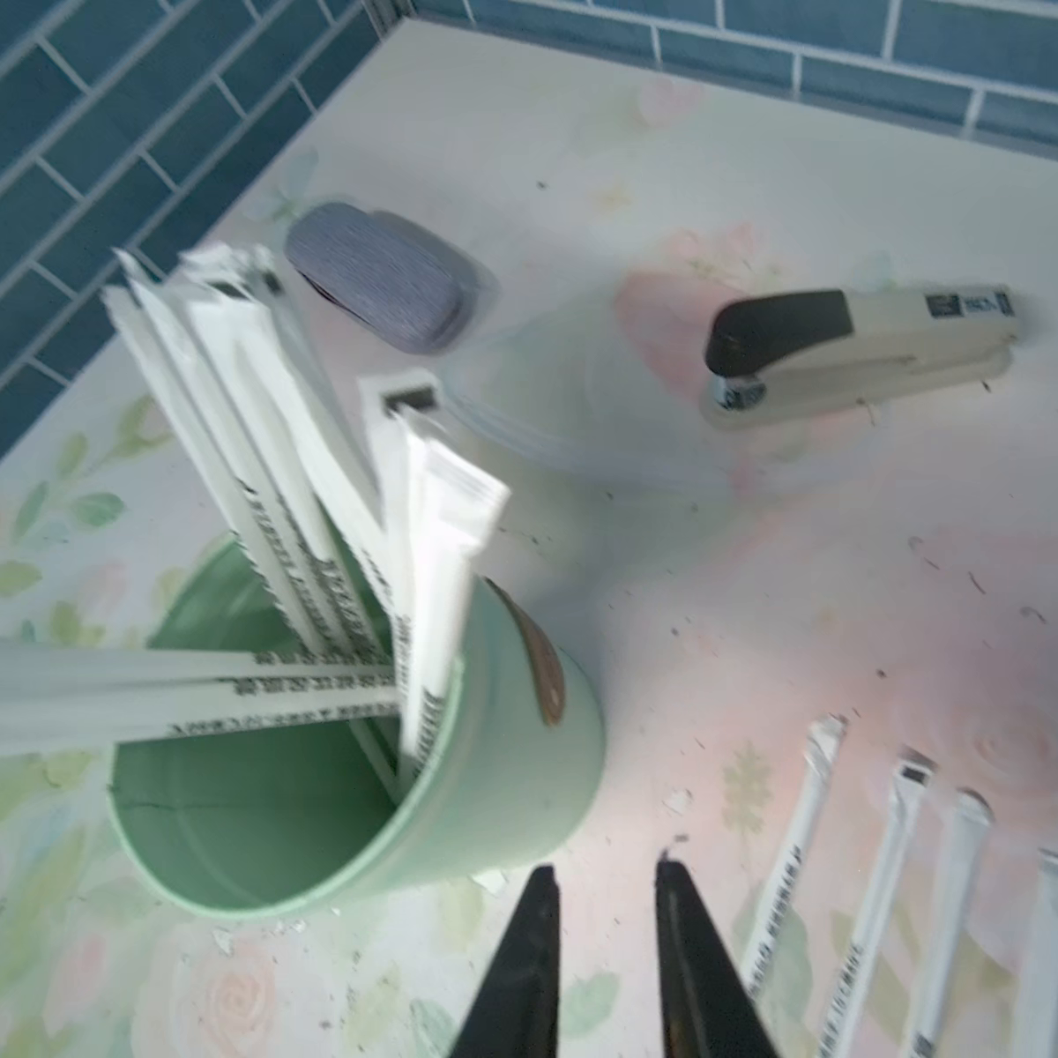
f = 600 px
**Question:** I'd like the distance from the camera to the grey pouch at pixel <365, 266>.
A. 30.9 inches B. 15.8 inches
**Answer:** B

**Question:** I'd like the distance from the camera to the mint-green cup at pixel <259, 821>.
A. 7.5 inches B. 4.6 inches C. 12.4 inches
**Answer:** A

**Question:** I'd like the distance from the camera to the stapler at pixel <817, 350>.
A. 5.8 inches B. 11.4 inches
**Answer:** B

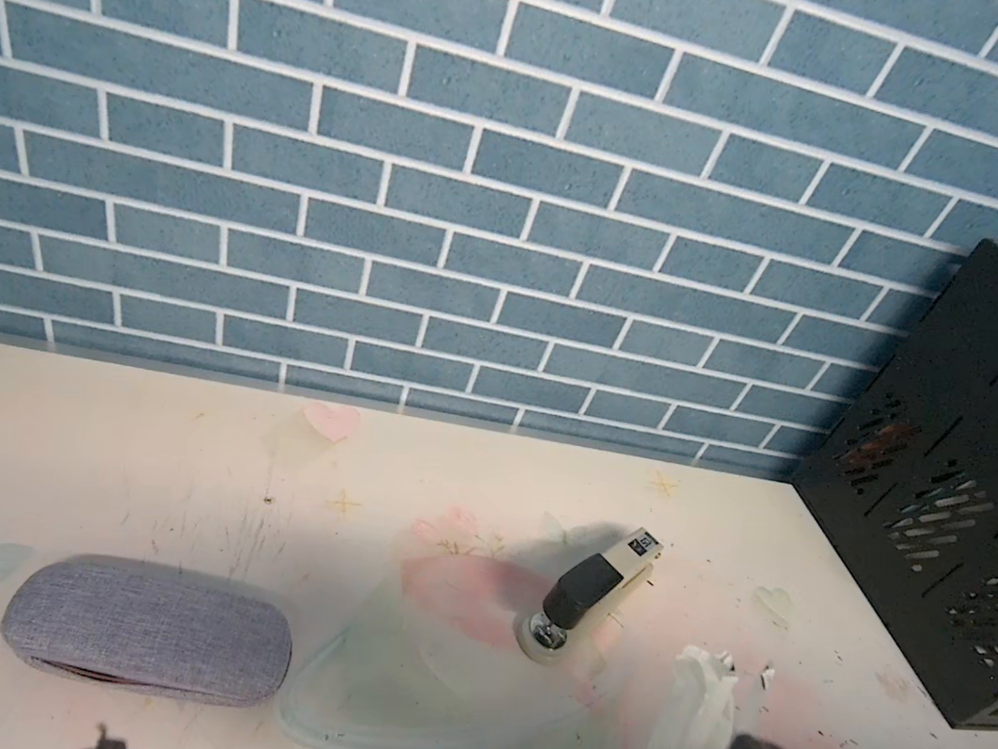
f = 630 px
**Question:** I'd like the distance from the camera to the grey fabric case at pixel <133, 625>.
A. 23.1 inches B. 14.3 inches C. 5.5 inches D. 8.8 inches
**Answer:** B

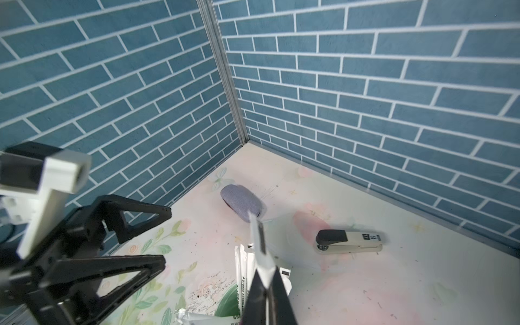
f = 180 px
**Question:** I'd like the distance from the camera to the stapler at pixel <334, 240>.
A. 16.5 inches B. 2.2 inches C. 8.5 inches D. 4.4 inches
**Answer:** A

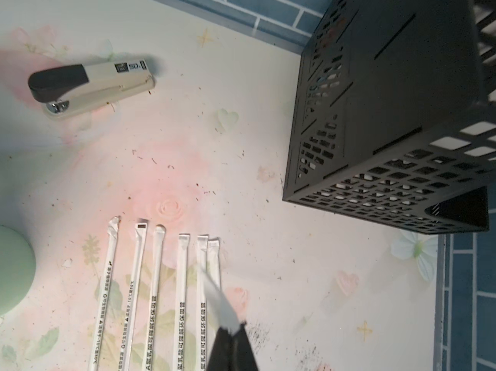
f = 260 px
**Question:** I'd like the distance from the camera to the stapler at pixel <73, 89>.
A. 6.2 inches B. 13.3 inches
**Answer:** B

